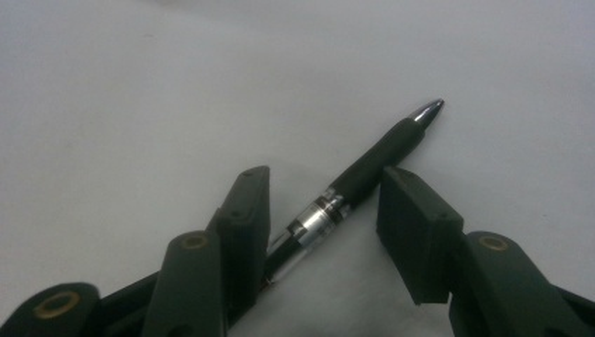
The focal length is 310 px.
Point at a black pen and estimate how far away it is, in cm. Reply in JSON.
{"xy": [352, 186], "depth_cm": 10.4}
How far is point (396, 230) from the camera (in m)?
0.081
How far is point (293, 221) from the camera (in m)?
0.106
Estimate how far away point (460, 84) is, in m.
0.128
